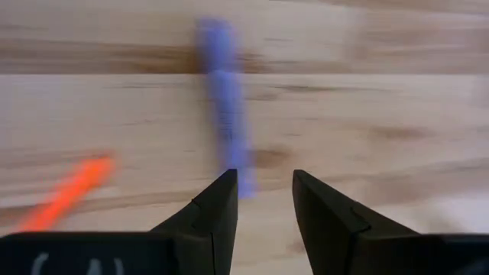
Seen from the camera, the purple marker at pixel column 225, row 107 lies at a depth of 0.175m.
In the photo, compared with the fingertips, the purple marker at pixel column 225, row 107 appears higher.
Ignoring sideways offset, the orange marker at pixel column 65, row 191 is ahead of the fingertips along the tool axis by 0.053m.
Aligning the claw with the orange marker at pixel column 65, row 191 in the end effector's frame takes 0.138m to the left and 0.038m down.
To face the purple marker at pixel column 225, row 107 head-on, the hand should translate 0.025m to the left and 0.017m up.
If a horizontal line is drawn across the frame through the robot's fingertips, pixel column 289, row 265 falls below it.
